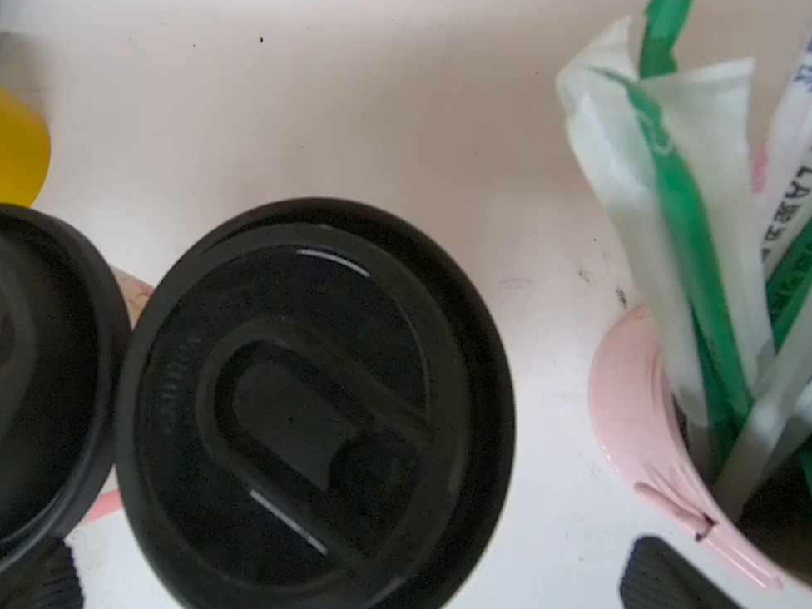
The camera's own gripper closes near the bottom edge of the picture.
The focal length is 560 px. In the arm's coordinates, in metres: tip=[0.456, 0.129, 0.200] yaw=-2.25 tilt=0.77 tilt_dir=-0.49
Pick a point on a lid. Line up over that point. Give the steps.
Lid: pixel (318, 407)
Where the gripper would land: (356, 561)
Offset right in the image: about -0.007 m
Offset up in the image: about 0.026 m
Image right, in the arm's axes = (cos(yaw), sin(yaw)) = (cos(-2.25), sin(-2.25)) = (-0.628, -0.778)
Image up, in the arm's axes = (-sin(yaw), cos(yaw)) = (0.778, -0.628)
Move = offset right * image right + offset up * image up = -0.007 * (-0.628, -0.778) + 0.026 * (0.778, -0.628) = (0.025, -0.011) m
New position = tip + move = (0.456, 0.129) + (0.025, -0.011) = (0.481, 0.118) m
Distance to move = sqrt(0.025^2 + (-0.011)^2) = 0.027 m
Already lined up (within 0.02 m)? 0.027 >= 0.02, so no
